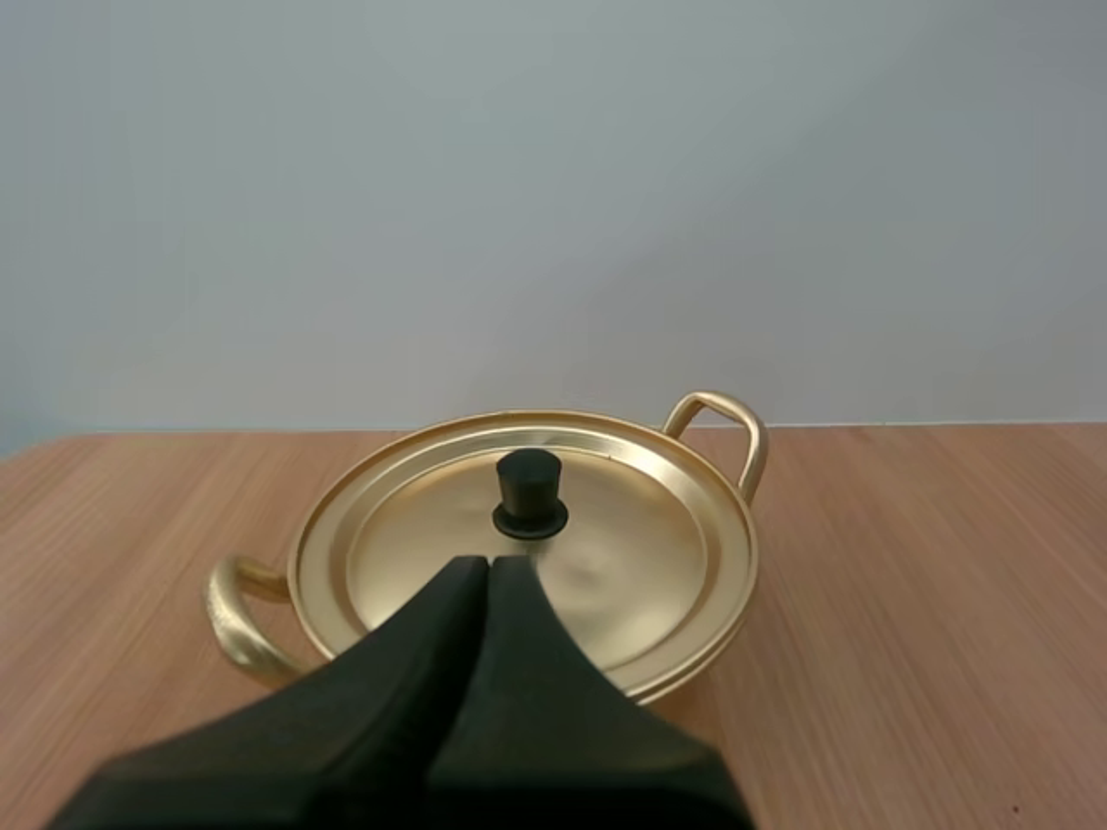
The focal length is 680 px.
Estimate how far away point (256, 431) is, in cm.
45.2
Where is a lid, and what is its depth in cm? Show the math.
Pixel: (635, 531)
Edges: (312, 514), (754, 577)
Size in pixels = √((754 - 312)² + (577 - 514)²) = 446 px
Real size ≈ 16.1 cm
Depth = focal length × real size / size in pixels = 680 × 16.1 / 446 = 24.5 cm
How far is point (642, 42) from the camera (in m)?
0.33
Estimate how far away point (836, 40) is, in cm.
33.4
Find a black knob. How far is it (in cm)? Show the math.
Pixel: (531, 510)
Edges: (530, 448), (530, 538)
Size in pixels = 538 - 448 = 90 px
Real size ≈ 3.2 cm
Depth = focal length × real size / size in pixels = 680 × 3.2 / 90 = 24.2 cm
